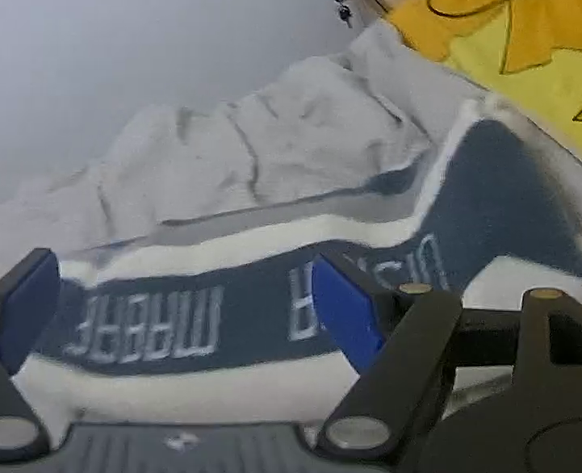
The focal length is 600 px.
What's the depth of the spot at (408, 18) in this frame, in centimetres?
66.2
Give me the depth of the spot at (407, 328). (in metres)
0.089
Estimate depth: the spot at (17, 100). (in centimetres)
120.6
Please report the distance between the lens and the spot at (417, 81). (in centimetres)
61.9
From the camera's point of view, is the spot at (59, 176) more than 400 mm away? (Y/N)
Y
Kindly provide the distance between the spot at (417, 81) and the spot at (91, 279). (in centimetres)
38.8
